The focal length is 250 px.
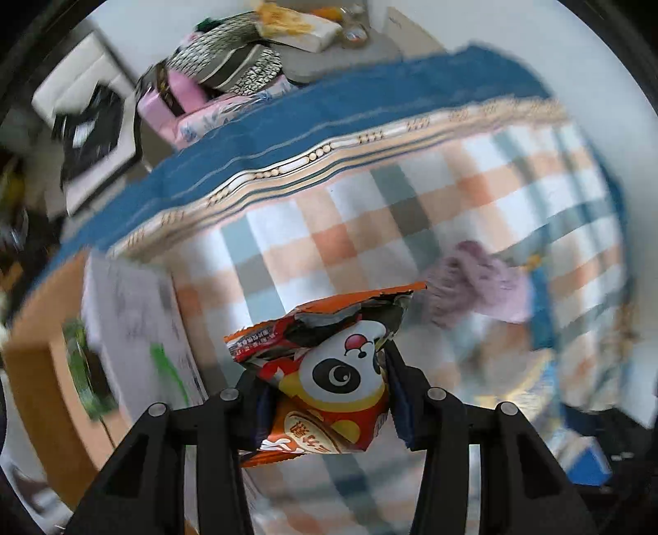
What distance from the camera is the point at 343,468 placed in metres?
0.18

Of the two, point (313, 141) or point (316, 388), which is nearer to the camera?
point (316, 388)

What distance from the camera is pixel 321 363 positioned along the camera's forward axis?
0.08 m

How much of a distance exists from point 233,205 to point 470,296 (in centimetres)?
20.2

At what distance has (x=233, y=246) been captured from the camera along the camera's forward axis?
7.79 inches

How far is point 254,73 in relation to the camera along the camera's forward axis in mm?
578

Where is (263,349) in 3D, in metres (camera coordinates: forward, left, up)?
(0.088, 0.025, -0.025)

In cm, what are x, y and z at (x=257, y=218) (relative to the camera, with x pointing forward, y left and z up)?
(19.9, 6.1, 5.0)

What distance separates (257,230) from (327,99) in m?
0.15

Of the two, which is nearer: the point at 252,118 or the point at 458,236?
the point at 458,236

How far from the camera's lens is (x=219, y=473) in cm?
4.2

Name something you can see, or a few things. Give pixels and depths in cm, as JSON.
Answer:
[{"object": "white label", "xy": [131, 329], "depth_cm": 12.8}, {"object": "checked blanket", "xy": [370, 214], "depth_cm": 20.0}]

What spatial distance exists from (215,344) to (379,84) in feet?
1.00

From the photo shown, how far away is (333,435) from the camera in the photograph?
71 mm

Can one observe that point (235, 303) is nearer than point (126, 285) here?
No

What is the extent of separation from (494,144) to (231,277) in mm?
281

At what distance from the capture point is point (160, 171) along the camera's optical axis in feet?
0.71

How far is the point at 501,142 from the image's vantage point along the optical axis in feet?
0.61
